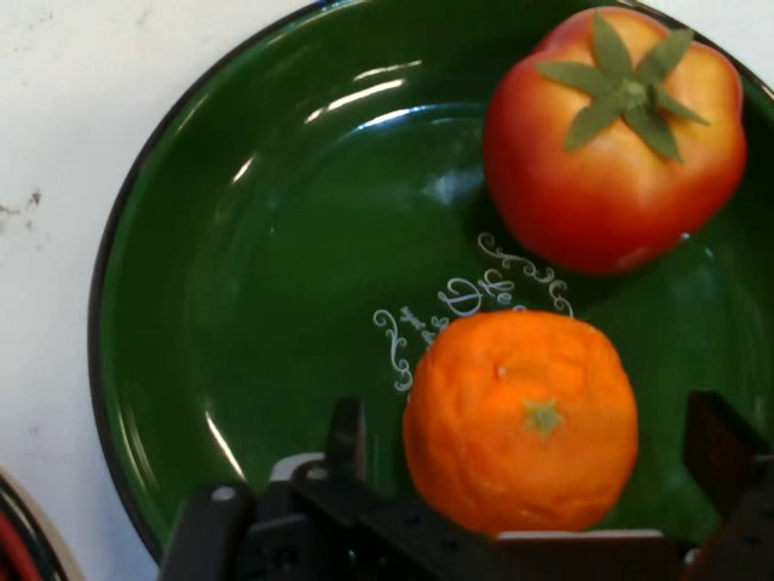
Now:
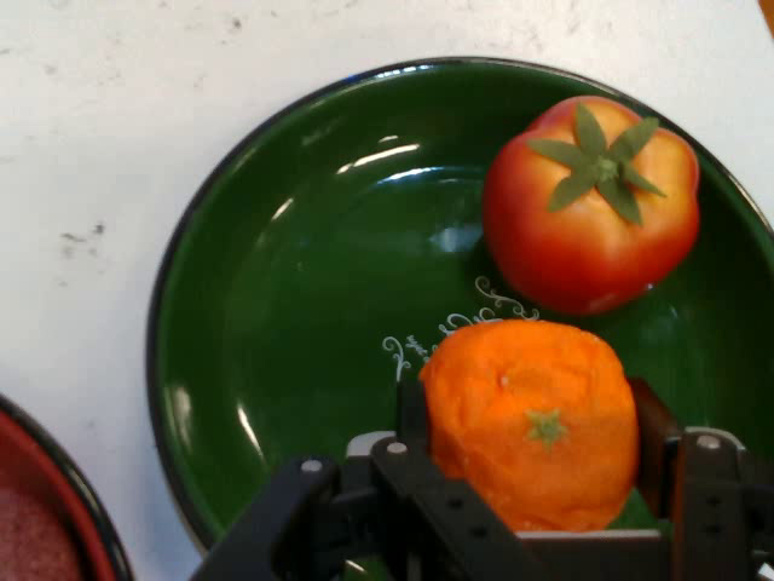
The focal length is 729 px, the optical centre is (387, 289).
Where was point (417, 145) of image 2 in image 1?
[403, 81]
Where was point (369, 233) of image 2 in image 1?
[351, 187]
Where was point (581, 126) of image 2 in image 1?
[600, 42]
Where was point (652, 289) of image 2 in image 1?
[688, 239]
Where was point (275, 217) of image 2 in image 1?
[237, 177]
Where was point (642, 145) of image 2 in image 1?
[675, 63]
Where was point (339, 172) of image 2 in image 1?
[311, 118]
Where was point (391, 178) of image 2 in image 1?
[373, 122]
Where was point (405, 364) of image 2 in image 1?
[401, 342]
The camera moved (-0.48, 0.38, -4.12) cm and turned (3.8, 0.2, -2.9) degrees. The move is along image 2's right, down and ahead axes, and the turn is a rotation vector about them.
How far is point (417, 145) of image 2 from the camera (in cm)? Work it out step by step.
Same point in image 1: (403, 81)
Lens distortion: small
Without the rotation = (403, 81) rotated by (-3.8, -0.2, 2.9) degrees = (409, 133)
Disparity in y = 133 − 145 = -12 px
Pixels from centre = 133 − 289 = -156 px
Depth = (focal length × move down − pixels from centre × move ahead) ÷ disparity = (729 × 0.38 − (-156) × (-4.12)) ÷ (-12) = (277.02 − 642.72) ÷ (-12) = -365.7 ÷ (-12) = 30.5 cm
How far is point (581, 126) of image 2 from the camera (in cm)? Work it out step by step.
Same point in image 1: (600, 42)
Lens distortion: small
Without the rotation = (600, 42) rotated by (-3.8, -0.2, 2.9) degrees = (604, 106)
Disparity in x = 604 − 581 = 23 px
Pixels from centre = 604 − 387 = 217 px
Depth = (focal length × move right − pixels from centre × move ahead) ÷ disparity = (729 × (-0.48) − 217 × (-4.12)) ÷ 23 = (-349.92 − (-894.04)) ÷ 23 = 544.12 ÷ 23 = 23.7 cm
